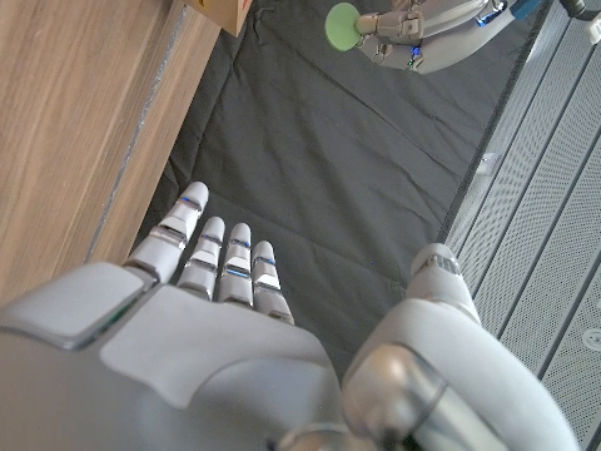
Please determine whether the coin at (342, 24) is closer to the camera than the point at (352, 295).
Yes.
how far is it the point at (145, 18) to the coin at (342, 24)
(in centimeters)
About 22.0 centimeters, straight-line.
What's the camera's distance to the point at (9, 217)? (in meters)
The camera is 0.192 meters from the point at (9, 217).
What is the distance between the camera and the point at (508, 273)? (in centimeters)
155.1 centimeters, roughly.
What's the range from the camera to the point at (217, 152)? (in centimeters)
It's about 69.4 centimeters away.
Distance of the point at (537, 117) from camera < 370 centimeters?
Yes.
